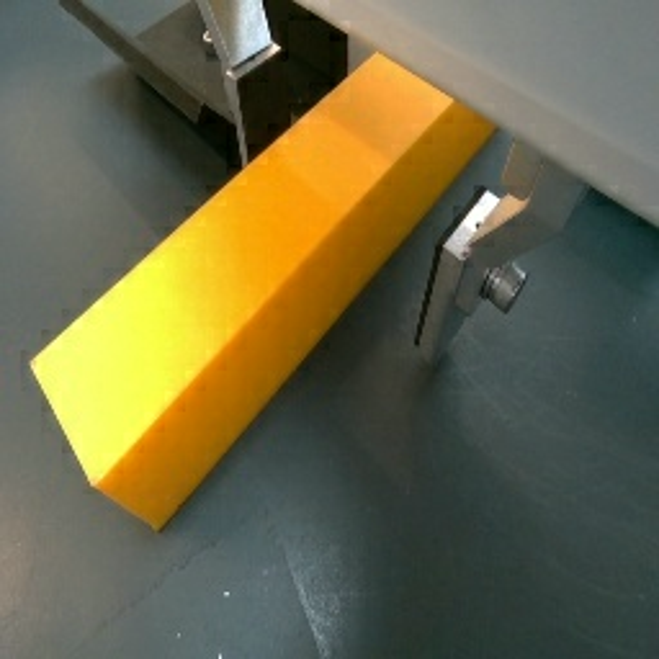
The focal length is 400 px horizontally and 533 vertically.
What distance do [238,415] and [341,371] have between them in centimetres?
3.8

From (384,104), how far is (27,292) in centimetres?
15.6

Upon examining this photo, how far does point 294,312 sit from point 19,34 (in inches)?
10.58

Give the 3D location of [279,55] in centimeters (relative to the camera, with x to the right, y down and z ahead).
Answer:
(-1.5, -7.3, 14.2)

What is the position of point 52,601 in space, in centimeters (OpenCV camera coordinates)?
(-7.9, 6.0, 11.6)

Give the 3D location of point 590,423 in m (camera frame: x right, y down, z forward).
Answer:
(0.087, 0.023, 0.128)

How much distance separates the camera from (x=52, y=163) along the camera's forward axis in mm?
201

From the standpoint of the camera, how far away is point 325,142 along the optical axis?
0.14 metres

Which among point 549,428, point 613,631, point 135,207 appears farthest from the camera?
point 135,207

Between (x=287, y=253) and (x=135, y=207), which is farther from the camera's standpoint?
(x=135, y=207)

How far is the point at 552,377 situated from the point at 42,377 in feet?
0.51

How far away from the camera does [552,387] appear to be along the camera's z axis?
0.441ft

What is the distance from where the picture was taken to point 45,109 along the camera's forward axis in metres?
0.22

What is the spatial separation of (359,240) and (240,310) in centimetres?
4.7

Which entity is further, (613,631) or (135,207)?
(135,207)

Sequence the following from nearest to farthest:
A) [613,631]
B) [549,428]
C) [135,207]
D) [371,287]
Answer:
[613,631] < [549,428] < [371,287] < [135,207]

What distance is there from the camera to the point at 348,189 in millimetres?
127

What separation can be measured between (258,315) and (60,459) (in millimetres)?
83

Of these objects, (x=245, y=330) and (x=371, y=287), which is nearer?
(x=245, y=330)

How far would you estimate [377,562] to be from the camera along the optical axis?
0.12 metres

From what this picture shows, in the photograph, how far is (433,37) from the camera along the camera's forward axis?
61 millimetres

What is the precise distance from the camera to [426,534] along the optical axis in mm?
118

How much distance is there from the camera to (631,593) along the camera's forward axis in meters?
0.11
